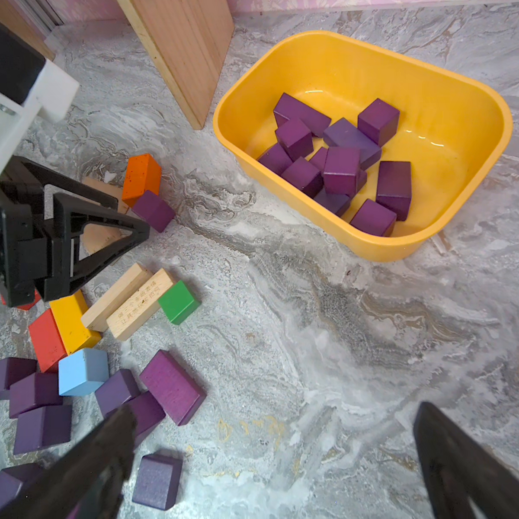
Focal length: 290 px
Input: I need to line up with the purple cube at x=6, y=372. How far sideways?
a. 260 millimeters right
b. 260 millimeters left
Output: b
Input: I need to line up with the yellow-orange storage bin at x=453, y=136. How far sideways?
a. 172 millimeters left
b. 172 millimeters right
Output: b
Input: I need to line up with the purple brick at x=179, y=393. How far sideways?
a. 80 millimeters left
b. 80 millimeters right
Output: a
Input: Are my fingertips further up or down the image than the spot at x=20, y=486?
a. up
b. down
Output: a
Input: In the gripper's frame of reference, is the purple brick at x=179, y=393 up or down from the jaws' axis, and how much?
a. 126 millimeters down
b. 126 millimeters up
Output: a
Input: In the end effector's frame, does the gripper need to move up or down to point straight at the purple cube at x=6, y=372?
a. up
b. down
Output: b
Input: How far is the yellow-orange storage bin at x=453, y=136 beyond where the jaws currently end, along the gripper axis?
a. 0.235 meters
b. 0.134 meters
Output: a
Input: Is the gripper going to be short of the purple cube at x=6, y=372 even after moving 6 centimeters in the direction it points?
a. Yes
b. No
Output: a
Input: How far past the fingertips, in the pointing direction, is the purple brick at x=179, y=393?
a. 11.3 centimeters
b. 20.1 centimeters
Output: a
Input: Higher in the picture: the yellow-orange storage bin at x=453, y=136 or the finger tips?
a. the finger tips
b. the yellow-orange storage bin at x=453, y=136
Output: b
